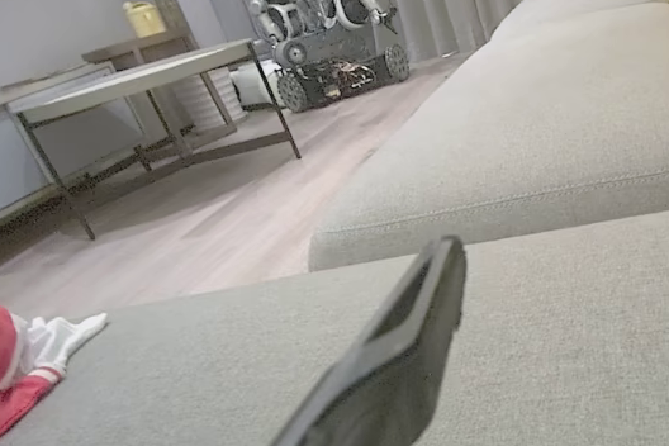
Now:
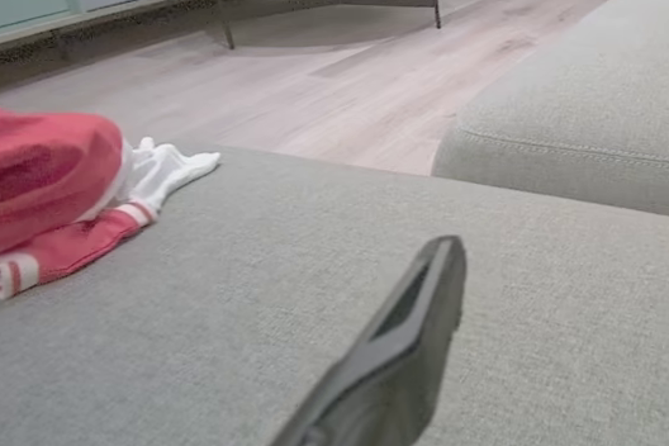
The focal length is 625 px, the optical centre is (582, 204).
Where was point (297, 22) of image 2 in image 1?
[154, 194]
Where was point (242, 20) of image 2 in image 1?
[97, 209]
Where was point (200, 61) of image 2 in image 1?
[63, 261]
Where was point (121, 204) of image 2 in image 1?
[30, 371]
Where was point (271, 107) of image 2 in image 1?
[149, 281]
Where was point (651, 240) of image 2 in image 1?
[475, 256]
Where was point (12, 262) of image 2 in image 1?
out of view
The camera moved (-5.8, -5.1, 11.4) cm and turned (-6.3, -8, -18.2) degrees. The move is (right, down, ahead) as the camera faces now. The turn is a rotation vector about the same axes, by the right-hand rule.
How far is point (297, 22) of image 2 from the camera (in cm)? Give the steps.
Same point in image 1: (154, 194)
Lens distortion: small
Without the rotation = (154, 194) rotated by (6.3, 8, 18.2) degrees = (297, 17)
Shift in y = 17 - 22 = -5 px, too small to triangulate
Depth: about 247.2 cm
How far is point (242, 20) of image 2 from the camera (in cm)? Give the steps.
Same point in image 1: (97, 209)
Lens distortion: too large to triangulate
Depth: about 247.3 cm
